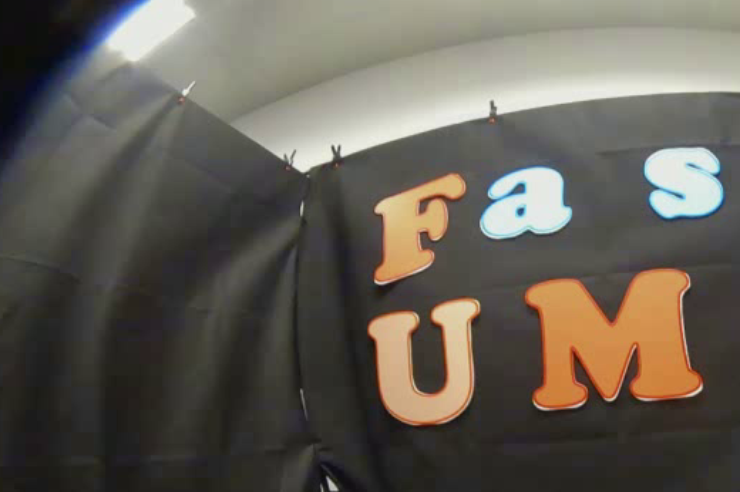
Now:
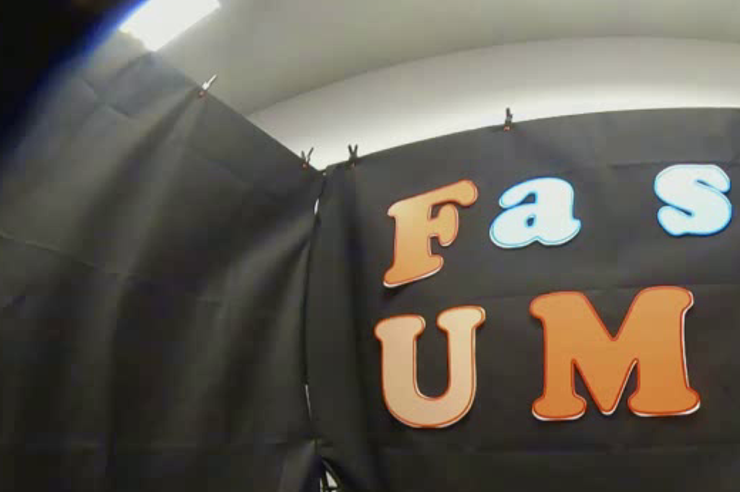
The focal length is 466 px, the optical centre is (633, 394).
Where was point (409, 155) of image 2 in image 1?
[393, 152]
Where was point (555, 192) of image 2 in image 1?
[545, 181]
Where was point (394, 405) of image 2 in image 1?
[392, 404]
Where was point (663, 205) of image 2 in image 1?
[654, 189]
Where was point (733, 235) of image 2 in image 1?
[726, 216]
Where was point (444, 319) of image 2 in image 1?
[438, 313]
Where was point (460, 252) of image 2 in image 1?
[451, 245]
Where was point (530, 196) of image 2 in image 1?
[519, 187]
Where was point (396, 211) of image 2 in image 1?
[383, 208]
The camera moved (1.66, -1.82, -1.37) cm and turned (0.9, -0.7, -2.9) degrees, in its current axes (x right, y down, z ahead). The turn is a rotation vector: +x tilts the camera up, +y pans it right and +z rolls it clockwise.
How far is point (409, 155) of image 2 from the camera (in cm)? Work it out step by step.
Match in image 1: (393, 152)
Lens distortion: too large to triangulate
Estimated depth ≈ 109.4 cm
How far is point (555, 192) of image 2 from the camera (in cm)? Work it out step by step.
Match in image 1: (545, 181)
Lens distortion: too large to triangulate
Estimated depth ≈ 104.2 cm
